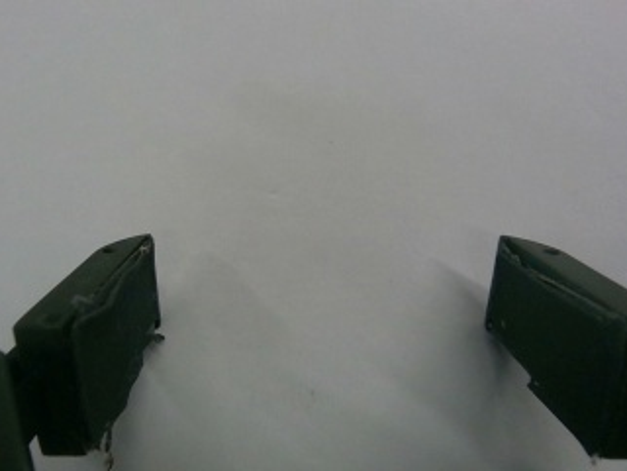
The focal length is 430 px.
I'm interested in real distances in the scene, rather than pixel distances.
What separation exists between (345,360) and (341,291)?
1.7cm

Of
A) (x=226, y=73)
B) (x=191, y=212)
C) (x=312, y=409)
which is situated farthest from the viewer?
(x=226, y=73)

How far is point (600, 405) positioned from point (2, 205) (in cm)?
14.4

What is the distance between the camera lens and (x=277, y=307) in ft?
0.347

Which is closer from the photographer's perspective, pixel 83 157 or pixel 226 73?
pixel 83 157

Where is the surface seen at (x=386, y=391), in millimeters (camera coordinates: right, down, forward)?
(17, 35, 98)

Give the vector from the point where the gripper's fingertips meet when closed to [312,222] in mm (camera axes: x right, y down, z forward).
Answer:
(-2, -10, 5)

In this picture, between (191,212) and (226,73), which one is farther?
(226,73)

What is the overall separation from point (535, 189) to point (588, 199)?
0.049 feet

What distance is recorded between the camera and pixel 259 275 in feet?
0.359

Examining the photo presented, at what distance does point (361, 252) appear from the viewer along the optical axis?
0.114 m

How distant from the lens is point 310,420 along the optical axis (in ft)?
0.308

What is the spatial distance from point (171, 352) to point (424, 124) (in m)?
0.101

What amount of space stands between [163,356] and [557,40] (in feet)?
0.566

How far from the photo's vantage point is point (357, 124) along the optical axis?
0.136m

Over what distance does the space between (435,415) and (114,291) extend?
2.87 inches

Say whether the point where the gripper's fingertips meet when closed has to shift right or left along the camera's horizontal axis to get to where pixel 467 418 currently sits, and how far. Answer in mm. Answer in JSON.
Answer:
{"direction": "right", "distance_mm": 32}

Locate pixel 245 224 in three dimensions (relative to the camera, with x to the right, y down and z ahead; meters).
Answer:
(-0.019, -0.003, 0.116)

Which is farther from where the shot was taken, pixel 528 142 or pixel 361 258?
pixel 528 142

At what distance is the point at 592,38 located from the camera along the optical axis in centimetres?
16.3

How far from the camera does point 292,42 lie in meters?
0.153

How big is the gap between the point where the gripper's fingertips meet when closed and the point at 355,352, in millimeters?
25

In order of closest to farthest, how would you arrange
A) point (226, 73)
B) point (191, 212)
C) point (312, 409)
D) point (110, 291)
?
point (110, 291)
point (312, 409)
point (191, 212)
point (226, 73)

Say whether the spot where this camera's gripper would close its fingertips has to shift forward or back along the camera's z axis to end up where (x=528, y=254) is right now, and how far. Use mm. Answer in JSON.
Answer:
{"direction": "back", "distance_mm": 30}

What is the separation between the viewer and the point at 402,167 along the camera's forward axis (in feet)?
0.423

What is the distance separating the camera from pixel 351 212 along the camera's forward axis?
4.73 inches

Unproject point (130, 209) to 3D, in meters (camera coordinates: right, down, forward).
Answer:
(-0.052, -0.007, 0.117)
